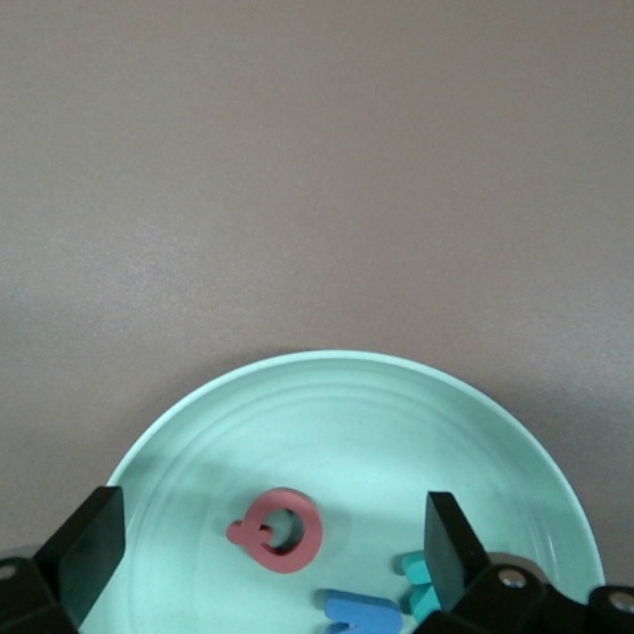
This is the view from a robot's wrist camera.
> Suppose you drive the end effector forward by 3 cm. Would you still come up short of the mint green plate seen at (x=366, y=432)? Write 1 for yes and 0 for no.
1
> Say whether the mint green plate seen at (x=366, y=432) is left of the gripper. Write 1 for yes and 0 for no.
0
